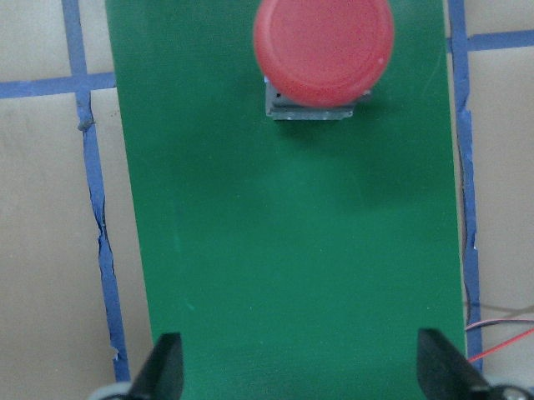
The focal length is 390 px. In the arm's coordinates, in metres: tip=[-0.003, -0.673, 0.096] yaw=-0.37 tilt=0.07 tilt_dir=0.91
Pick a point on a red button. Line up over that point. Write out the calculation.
Red button: pixel (323, 50)
Going straight down, the gripper lands at: (292, 319)
Offset right in the picture ≈ 0.006 m
Offset up in the picture ≈ 0.105 m
Picture right, in the arm's axes = (cos(yaw), sin(yaw)) = (cos(-0.37), sin(-0.37)) = (0.932, -0.362)
Picture up, in the arm's axes = (-sin(yaw), cos(yaw)) = (0.362, 0.932)
Move = offset right · picture right + offset up · picture up = 0.006 · (0.932, -0.362) + 0.105 · (0.362, 0.932) = (0.044, 0.096) m
Goal = tip + move = (-0.003, -0.673) + (0.044, 0.096) = (0.041, -0.577) m
Distance to move = √(0.044² + 0.096²) = 0.106 m
Lined up already (within 0.02 m)? 0.106 ≥ 0.02, so no
